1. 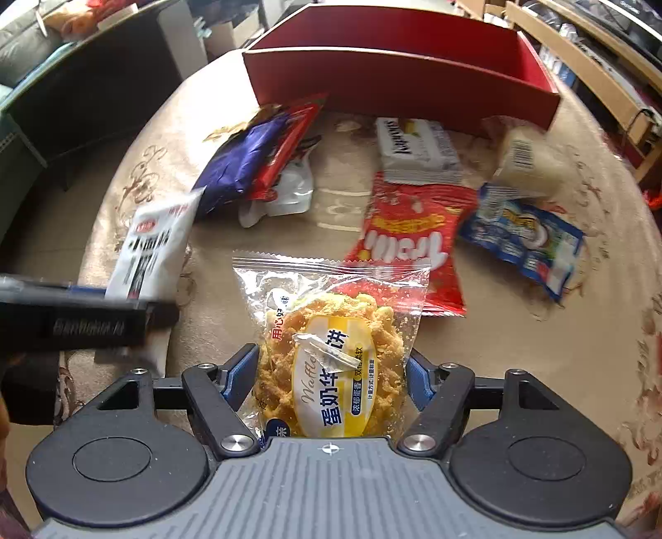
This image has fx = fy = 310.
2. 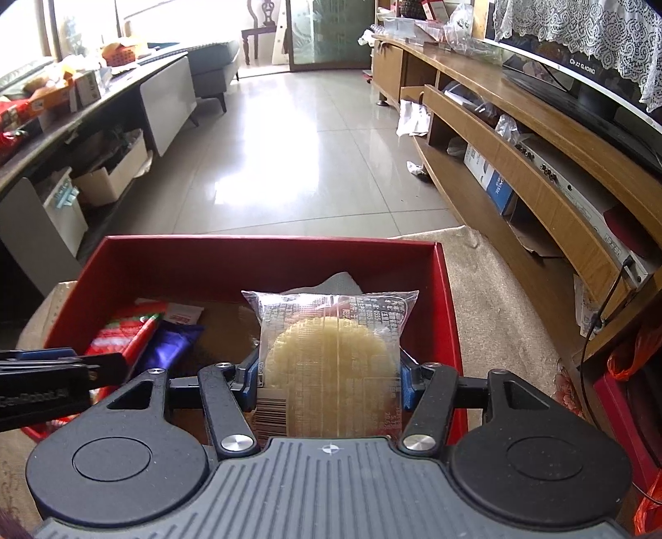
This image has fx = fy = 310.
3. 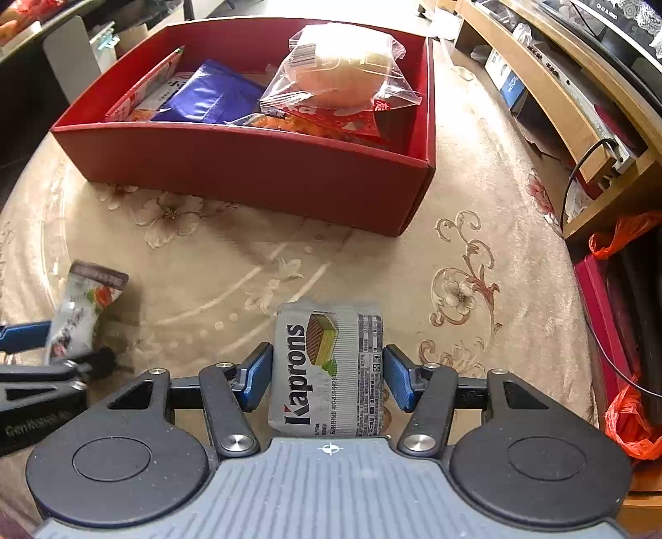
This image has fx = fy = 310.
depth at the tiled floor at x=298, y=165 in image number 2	37.4 inches
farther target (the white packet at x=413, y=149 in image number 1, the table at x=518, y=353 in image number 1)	the white packet
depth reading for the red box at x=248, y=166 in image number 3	6.3 inches
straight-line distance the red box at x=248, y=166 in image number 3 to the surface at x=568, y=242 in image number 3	18.5 inches
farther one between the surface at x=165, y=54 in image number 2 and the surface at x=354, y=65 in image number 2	the surface at x=354, y=65 in image number 2
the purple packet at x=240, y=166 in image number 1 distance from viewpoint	7.7 inches
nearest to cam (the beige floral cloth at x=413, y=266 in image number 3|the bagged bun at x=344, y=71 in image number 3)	the bagged bun
